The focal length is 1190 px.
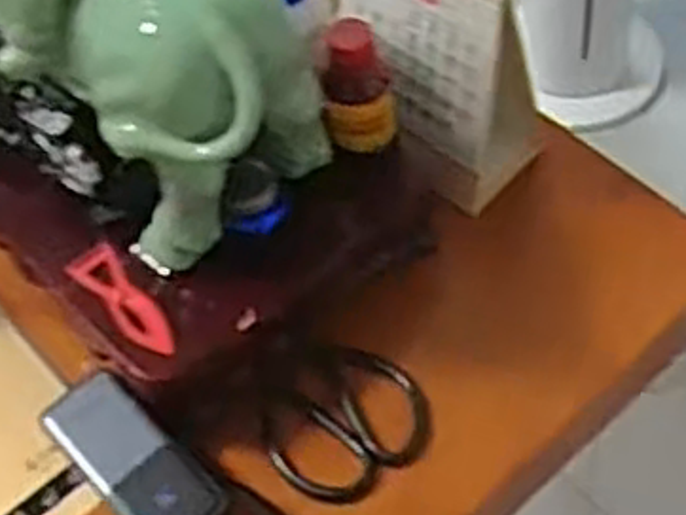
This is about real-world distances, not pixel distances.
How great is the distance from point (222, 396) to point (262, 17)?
0.26 metres

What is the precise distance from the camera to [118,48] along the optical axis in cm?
64.4

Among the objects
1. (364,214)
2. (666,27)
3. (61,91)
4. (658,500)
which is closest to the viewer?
(61,91)

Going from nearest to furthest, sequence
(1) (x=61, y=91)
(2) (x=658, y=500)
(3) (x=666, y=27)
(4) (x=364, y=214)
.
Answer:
(1) (x=61, y=91), (4) (x=364, y=214), (2) (x=658, y=500), (3) (x=666, y=27)

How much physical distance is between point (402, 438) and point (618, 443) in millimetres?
796

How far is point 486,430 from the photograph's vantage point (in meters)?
0.76

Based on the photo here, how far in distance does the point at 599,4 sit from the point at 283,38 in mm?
1073

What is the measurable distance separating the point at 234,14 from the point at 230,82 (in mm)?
48

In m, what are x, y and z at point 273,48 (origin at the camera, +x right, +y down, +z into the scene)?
(-0.039, -0.118, 0.666)

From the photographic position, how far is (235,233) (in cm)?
75.8

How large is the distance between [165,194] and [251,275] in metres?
0.10

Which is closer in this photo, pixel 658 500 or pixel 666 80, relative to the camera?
pixel 658 500

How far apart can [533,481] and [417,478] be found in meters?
0.08

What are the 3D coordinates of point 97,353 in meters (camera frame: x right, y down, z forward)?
(-0.159, 0.062, 0.782)

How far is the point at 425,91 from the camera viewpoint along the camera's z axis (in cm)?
81.3

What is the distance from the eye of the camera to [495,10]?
2.405 ft

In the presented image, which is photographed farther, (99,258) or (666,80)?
(666,80)

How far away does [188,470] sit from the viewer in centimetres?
72.1

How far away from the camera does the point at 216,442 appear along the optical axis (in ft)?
2.55

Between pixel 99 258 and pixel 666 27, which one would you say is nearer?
pixel 99 258

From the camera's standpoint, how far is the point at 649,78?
1824 millimetres

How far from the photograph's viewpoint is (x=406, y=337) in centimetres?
85.1

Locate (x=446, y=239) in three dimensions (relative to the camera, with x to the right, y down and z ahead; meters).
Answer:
(0.076, -0.013, 0.878)
